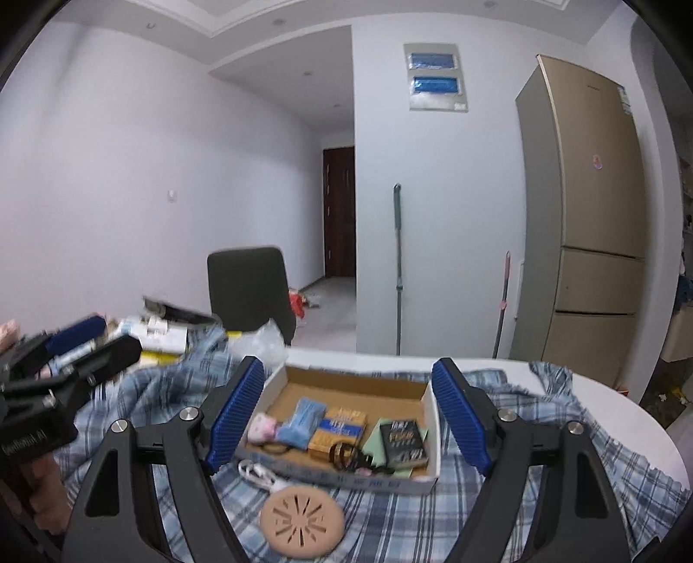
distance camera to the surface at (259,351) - 479 mm
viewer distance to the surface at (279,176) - 2899 mm
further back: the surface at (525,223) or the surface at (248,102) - the surface at (248,102)
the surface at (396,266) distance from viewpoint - 1436 mm
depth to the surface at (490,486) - 44 mm
